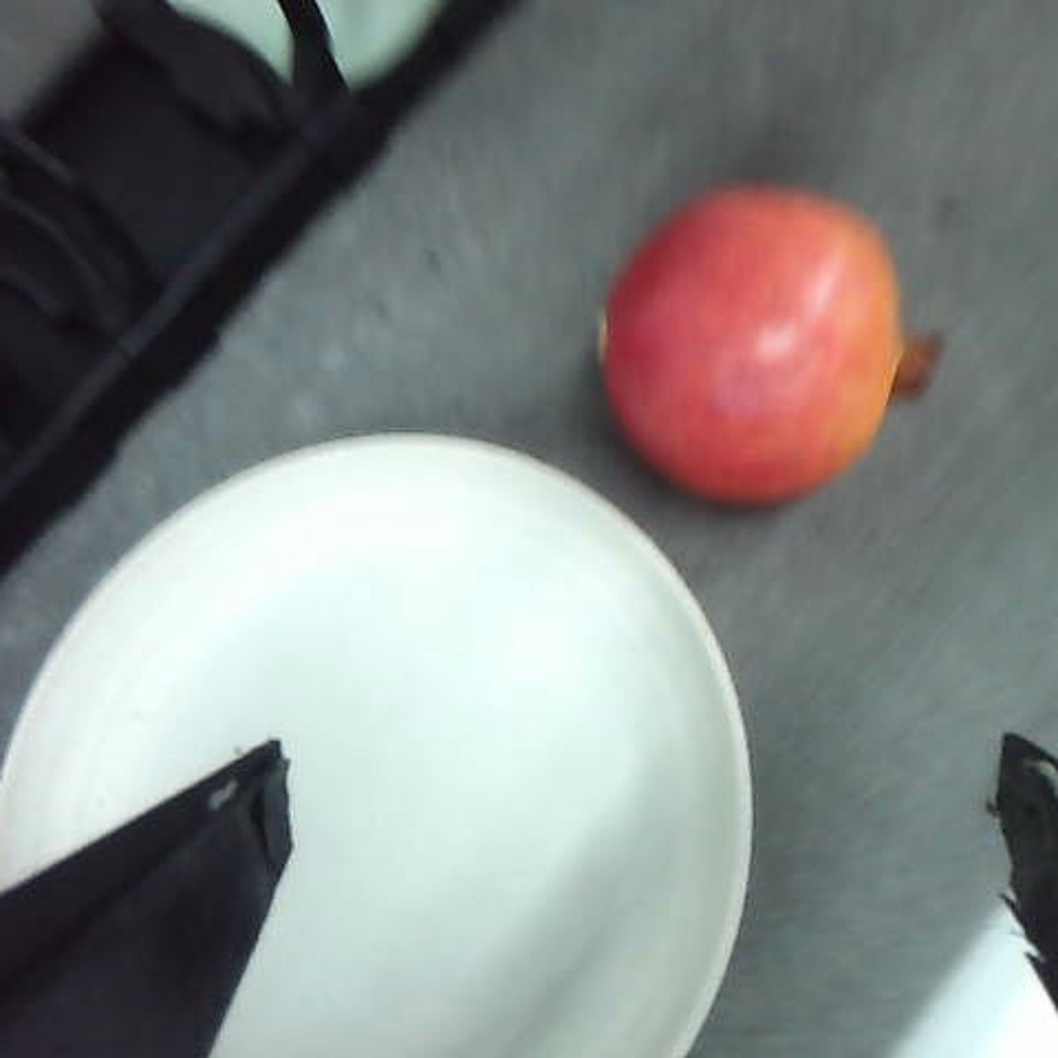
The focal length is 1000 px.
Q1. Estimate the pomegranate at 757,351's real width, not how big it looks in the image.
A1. 3.3 inches

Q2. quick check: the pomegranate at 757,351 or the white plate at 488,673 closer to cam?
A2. the pomegranate

